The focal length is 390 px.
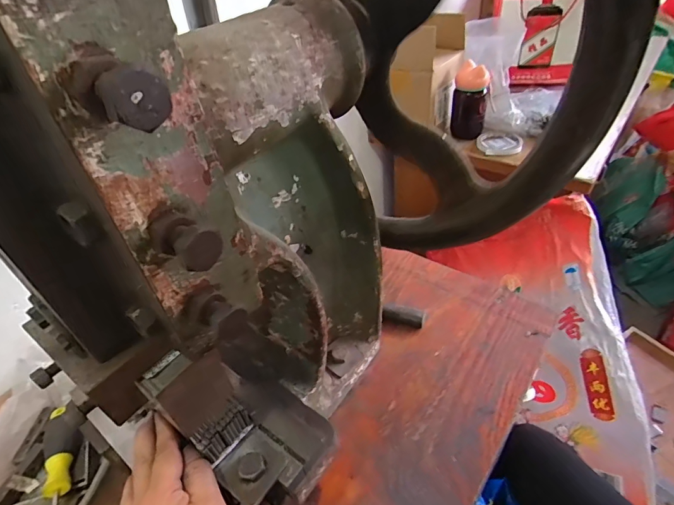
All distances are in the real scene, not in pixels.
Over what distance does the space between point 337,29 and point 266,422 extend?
0.990ft

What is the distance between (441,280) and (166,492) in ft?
1.337

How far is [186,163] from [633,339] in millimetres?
1257

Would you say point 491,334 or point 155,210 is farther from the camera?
point 491,334

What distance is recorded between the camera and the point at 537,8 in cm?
90.0

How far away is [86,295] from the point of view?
0.641 ft

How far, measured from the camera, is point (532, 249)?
2.464 feet

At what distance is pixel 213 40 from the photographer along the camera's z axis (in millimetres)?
222

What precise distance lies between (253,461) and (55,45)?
280mm

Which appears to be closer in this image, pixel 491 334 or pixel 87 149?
pixel 87 149

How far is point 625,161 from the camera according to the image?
1411mm

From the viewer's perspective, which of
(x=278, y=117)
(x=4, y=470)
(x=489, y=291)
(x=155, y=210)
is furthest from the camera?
(x=489, y=291)

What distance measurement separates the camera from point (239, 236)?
19.3 centimetres

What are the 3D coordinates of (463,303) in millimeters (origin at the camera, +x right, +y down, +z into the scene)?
(167, 68, 518)

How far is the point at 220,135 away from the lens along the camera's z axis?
0.219 metres

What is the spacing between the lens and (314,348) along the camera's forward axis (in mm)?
354

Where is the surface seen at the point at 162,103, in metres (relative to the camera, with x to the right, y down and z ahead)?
(-0.051, -0.043, 0.113)

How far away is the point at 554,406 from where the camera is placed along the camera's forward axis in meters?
0.782

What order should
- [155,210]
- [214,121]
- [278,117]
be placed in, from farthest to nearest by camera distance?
[278,117] → [214,121] → [155,210]

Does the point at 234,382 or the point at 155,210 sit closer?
the point at 155,210

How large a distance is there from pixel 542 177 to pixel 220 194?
0.757 ft

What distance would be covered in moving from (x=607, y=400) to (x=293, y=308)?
70.8cm

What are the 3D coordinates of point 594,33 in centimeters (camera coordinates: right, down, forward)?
(14.6, -12.4, 22.2)
